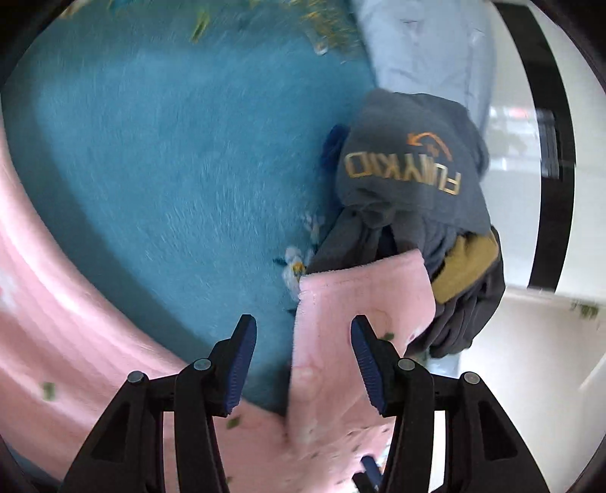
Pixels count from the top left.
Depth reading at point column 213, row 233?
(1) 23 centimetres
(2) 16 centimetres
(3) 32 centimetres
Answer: 2
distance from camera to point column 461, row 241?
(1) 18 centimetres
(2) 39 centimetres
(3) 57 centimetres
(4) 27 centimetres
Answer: 4
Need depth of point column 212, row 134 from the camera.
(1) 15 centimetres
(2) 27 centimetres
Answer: 1
